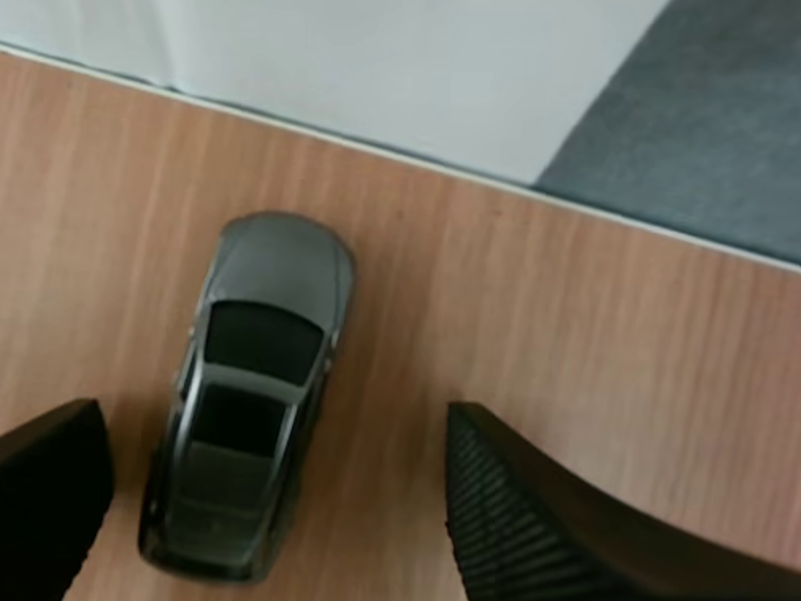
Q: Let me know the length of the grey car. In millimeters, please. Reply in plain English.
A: 62 mm end to end.
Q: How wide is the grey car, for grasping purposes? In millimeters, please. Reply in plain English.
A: I'd estimate 24 mm.
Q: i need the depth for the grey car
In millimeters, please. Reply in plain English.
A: Looks like 99 mm.
